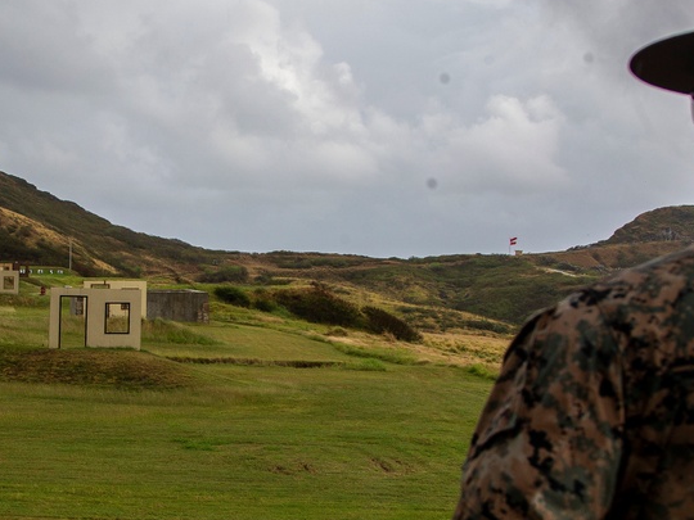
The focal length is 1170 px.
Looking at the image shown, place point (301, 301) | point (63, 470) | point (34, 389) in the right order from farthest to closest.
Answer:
1. point (301, 301)
2. point (34, 389)
3. point (63, 470)

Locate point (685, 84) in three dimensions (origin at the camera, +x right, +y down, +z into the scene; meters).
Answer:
(0.73, -0.38, 2.50)

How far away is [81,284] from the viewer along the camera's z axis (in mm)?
55539

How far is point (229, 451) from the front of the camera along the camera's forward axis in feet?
62.3

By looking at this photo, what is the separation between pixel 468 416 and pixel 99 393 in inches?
313

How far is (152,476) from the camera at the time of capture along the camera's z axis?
16706mm

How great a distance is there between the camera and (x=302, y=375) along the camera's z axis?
97.7 ft

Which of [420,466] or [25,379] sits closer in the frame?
[420,466]

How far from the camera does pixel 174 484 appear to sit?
1628 centimetres

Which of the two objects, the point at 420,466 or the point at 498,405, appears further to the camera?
the point at 420,466

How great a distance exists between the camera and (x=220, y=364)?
30.6 meters

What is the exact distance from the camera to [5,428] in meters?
20.7

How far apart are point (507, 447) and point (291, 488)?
14.9 m

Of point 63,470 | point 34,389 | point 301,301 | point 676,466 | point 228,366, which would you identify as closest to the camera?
point 676,466

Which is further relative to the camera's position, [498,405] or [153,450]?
[153,450]

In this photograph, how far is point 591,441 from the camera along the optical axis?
6.58 ft

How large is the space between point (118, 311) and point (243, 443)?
12129 mm

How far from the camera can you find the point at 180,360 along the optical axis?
99.3ft

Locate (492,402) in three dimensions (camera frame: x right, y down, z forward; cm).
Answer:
(28, 27, 223)

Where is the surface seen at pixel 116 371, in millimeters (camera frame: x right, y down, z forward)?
(-5213, 2536, 26567)

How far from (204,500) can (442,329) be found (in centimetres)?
6056

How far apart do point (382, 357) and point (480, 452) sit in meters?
34.0

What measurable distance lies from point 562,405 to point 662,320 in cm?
25
